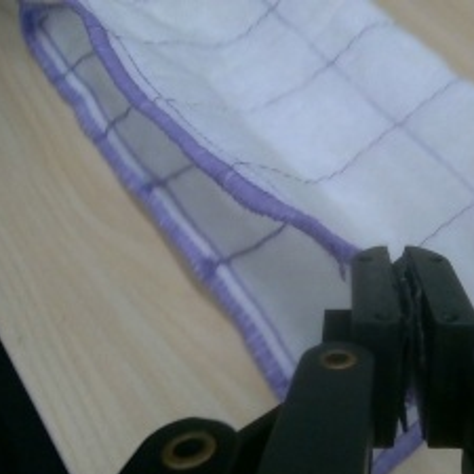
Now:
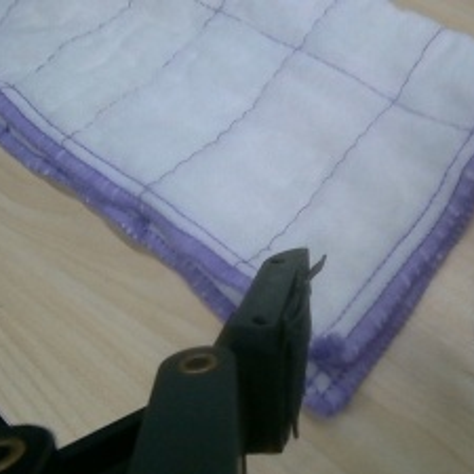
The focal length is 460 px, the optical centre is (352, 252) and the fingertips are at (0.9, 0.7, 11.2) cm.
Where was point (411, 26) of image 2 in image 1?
out of view
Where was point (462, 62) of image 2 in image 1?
out of view
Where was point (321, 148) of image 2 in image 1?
[401, 229]
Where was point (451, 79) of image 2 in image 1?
out of view
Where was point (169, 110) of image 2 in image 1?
[266, 141]
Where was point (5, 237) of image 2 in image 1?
[80, 248]
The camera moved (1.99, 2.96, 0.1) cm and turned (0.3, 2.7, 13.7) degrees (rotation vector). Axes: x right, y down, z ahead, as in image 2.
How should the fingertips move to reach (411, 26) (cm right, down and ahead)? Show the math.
Match in image 1: out of view, so can't triangulate
Depth ≈ 18.1 cm
Right of the camera = (x − centre x) × depth ÷ focal length = (411 − 352) × 18.1 ÷ 460 = 2.3 cm
Down from the camera = (y − centre y) × depth ÷ focal length = (26 − 252) × 18.1 ÷ 460 = -8.9 cm
Offset = (right, down, depth) − fingertips = (2.3, -8.9, 18.1) − (0.9, 0.7, 11.2) = (1.4, -9.6, 6.9) cm
Between the fingers? no
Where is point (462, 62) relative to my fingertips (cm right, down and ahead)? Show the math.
Match in image 1: out of view, so can't triangulate
Depth ≈ 16.6 cm
Right of the camera = (x − centre x) × depth ÷ focal length = (462 − 352) × 16.6 ÷ 460 = 4.0 cm
Down from the camera = (y − centre y) × depth ÷ focal length = (62 − 252) × 16.6 ÷ 460 = -6.9 cm
Offset = (right, down, depth) − fingertips = (4.0, -6.9, 16.6) − (0.9, 0.7, 11.2) = (3.1, -7.6, 5.4) cm
Between the fingers? no
